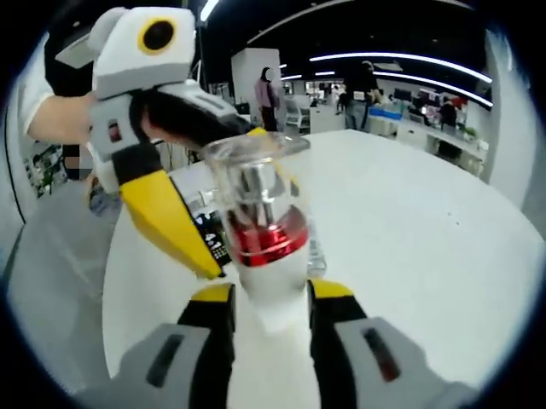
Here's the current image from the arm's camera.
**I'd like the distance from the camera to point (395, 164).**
45.9 centimetres

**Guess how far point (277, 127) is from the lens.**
334.4 centimetres

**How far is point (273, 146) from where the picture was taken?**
6.1 centimetres

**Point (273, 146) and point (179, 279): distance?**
21.5 centimetres

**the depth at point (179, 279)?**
19.5 centimetres

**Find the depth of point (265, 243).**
7.4 centimetres

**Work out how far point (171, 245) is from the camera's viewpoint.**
7.4 centimetres

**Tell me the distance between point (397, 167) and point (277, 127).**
323.4 centimetres

